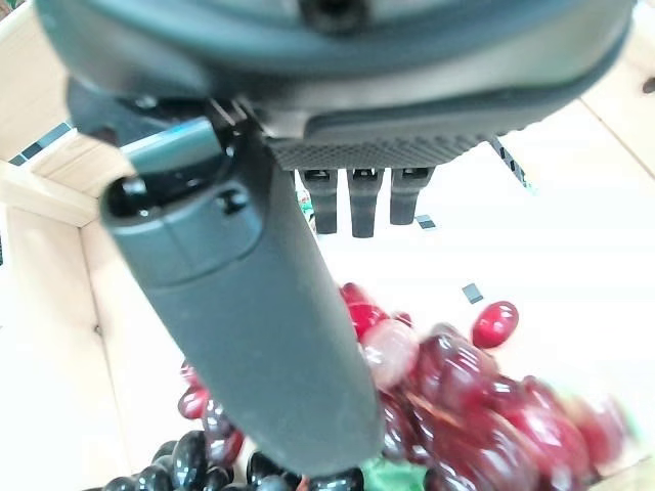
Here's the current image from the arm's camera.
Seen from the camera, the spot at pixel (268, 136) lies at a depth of six centimetres.
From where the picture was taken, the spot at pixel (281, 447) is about eight centimetres away.
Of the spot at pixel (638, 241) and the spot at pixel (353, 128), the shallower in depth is the spot at pixel (353, 128).
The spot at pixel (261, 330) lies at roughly six centimetres from the camera.
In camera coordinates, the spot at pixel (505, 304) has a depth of seventeen centimetres.
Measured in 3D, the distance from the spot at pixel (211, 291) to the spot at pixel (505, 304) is seventeen centimetres.
